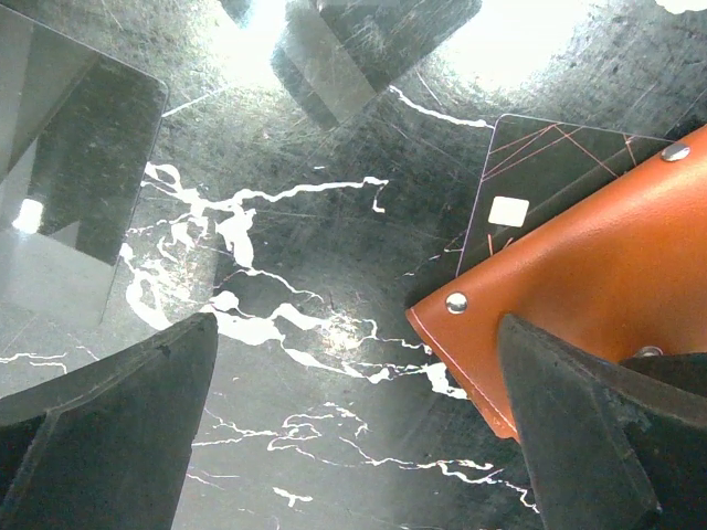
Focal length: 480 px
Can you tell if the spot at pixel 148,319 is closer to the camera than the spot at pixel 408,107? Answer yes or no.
No
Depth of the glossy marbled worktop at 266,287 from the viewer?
0.154 m
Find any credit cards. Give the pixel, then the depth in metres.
525,167, 0.139 m
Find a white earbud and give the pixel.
This image doesn't seem to have a white earbud in it.
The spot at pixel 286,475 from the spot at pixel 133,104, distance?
0.144 m
